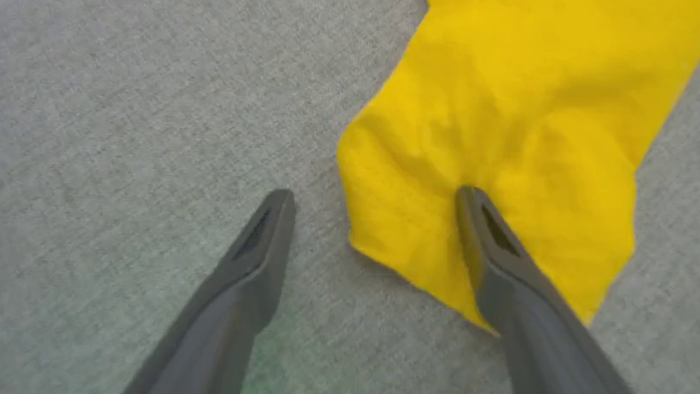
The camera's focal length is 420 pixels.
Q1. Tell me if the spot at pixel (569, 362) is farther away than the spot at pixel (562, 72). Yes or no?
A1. no

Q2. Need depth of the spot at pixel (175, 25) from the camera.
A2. 5 inches

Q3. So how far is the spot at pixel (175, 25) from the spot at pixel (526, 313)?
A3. 5 inches

